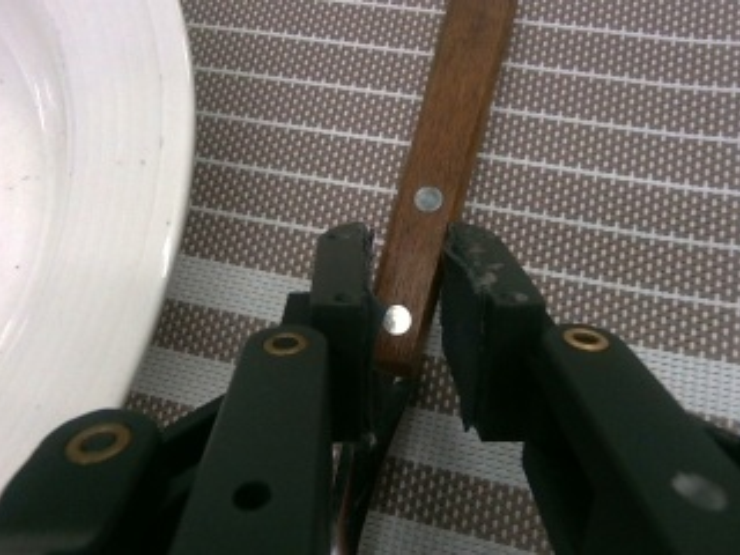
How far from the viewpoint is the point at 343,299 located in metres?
0.077

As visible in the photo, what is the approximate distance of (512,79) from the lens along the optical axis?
12.5cm

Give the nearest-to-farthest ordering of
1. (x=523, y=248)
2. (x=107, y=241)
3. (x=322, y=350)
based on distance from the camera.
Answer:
(x=322, y=350) < (x=107, y=241) < (x=523, y=248)

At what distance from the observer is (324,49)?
0.133 m

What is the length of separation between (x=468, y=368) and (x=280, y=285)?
0.055m

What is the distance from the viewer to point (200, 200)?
12.7cm

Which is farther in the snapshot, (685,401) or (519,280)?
(685,401)

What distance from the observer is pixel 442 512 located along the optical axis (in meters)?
0.105

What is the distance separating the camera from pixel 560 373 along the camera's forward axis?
0.065 meters

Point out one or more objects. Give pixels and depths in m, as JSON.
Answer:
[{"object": "wooden handle", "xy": [447, 149], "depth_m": 0.102}, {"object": "plate", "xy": [8, 232], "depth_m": 0.122}, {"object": "mat", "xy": [630, 174], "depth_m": 0.117}]

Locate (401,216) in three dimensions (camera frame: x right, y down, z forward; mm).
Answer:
(6, -12, 100)

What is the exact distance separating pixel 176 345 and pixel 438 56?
92 millimetres

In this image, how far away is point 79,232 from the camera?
96 millimetres

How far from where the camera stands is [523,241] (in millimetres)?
116

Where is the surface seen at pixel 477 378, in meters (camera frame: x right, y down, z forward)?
(0.017, 0.016, 0.078)

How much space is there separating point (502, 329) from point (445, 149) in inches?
1.74

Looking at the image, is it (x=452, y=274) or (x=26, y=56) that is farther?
(x=26, y=56)

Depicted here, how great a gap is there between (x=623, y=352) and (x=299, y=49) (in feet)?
0.362
